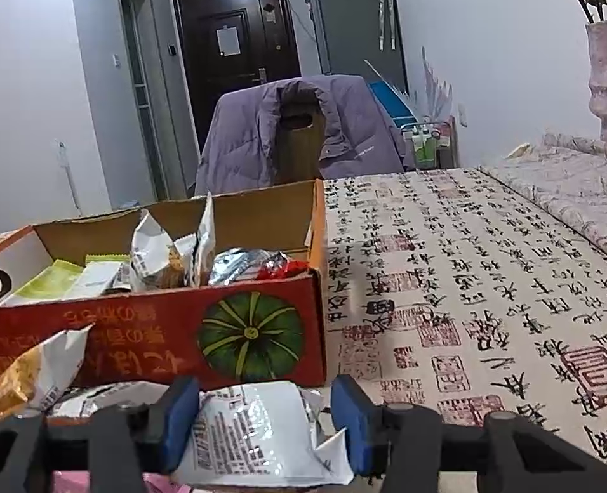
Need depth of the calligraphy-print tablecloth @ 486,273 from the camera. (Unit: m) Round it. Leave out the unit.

0.4

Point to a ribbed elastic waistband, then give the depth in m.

Not in this picture

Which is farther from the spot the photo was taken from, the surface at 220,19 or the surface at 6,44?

surface at 220,19

